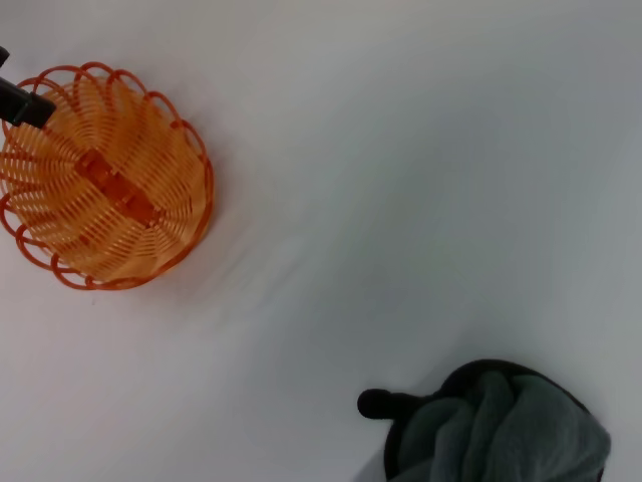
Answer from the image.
Find the distance between point (296, 253) and the camera. Round it.
Answer: about 24 cm
From the camera, how far is point (279, 200)? Round it.
Answer: about 24 cm
Tell me how far into the scene point (327, 355) sits, measured from the camera. Round it.
Answer: about 23 cm
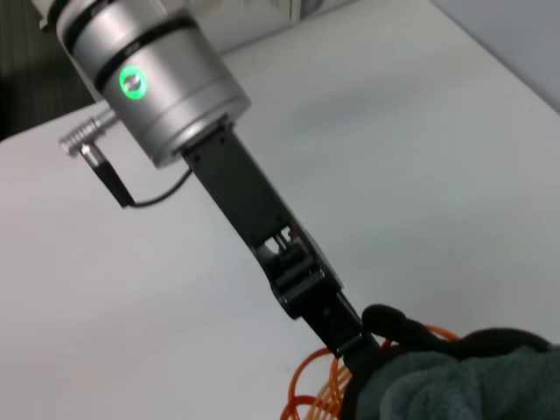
Find the distance between point (17, 336) and the camera. Round it.
Answer: about 43 cm
From the camera, how far is point (212, 332)? Round it.
Answer: about 40 cm
Tell me how far into the scene point (112, 272) sits, measured from the camera. Round it.
Answer: about 44 cm
